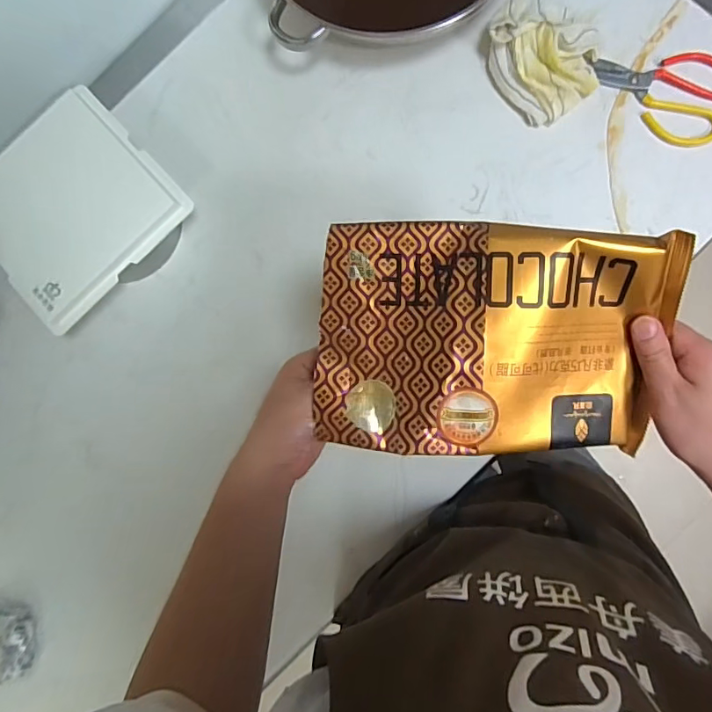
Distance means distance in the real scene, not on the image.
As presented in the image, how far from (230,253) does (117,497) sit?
0.372 m

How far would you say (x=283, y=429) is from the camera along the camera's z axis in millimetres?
404

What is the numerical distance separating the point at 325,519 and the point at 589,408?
0.387m

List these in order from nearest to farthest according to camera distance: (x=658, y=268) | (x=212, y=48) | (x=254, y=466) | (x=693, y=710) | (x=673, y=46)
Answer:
1. (x=693, y=710)
2. (x=658, y=268)
3. (x=254, y=466)
4. (x=673, y=46)
5. (x=212, y=48)

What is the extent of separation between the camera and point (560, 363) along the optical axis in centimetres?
36.4

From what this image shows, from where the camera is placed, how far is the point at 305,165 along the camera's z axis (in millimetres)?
651

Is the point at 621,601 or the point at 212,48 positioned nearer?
the point at 621,601

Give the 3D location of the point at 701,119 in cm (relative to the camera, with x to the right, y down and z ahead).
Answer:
(44.3, -30.2, 55.6)

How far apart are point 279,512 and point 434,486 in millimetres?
265

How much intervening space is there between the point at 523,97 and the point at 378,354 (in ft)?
1.427

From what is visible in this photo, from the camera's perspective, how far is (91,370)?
0.720m

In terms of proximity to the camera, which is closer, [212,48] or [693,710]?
[693,710]

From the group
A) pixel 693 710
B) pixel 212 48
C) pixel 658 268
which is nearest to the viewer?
pixel 693 710

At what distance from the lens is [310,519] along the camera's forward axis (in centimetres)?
65.1

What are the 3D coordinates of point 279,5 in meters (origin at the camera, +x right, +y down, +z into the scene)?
(-0.097, -0.445, 0.577)

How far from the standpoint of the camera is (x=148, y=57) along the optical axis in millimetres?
760

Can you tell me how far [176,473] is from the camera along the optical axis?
72.5cm

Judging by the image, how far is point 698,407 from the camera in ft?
1.090

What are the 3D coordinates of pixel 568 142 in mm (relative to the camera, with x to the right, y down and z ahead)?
(278, -280, 587)

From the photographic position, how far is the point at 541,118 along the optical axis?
0.585 m

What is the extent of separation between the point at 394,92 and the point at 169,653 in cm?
65.0

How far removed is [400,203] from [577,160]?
238 mm

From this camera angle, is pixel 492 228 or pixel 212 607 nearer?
pixel 492 228
